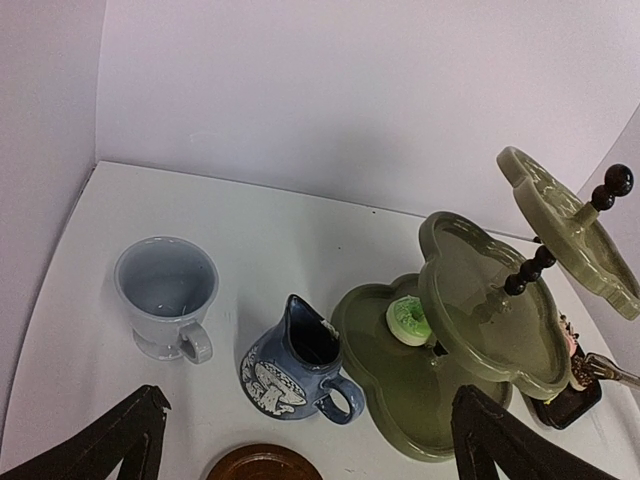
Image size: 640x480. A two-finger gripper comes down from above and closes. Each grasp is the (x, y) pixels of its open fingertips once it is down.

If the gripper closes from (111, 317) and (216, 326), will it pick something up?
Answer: Yes

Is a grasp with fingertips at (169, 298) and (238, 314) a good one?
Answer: Yes

